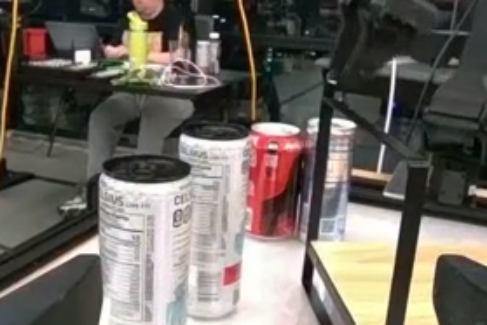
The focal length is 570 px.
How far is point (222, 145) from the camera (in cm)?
43.2
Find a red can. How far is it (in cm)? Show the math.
Location: (274, 137)
Endpoints: (271, 236), (278, 124)
Apparent size = √((278 − 271)² + (236 − 124)²) = 112 px
Physical size ≈ 12.7 cm
Depth = focal length × physical size / apparent size = 570 × 12.7 / 112 = 64.6 cm
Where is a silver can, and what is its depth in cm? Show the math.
Location: (213, 140)
Endpoints: (215, 123), (215, 317)
Apparent size = 317 − 123 = 194 px
Physical size ≈ 16.2 cm
Depth = focal length × physical size / apparent size = 570 × 16.2 / 194 = 47.6 cm
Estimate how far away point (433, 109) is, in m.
0.699
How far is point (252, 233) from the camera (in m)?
0.652
